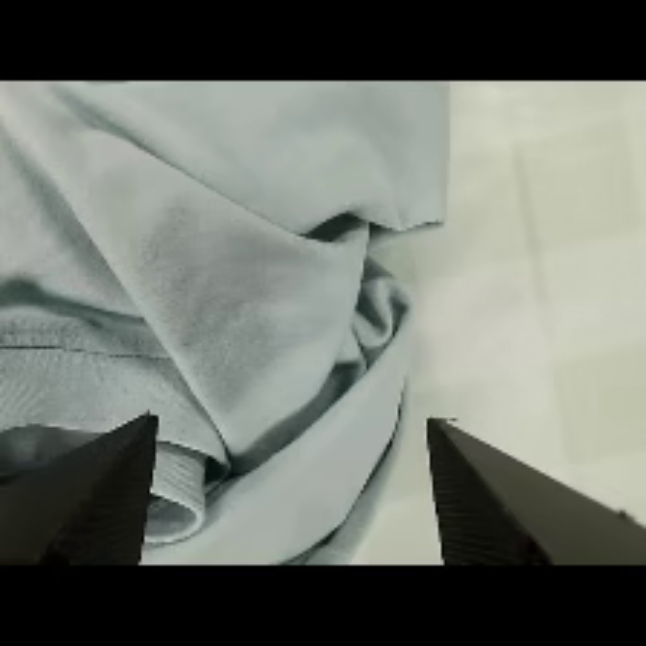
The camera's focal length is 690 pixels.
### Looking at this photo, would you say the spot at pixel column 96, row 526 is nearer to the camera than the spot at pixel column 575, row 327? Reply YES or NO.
YES.

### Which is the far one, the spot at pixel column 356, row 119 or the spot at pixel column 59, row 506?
The spot at pixel column 356, row 119.

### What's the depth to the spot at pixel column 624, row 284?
23.6 centimeters.

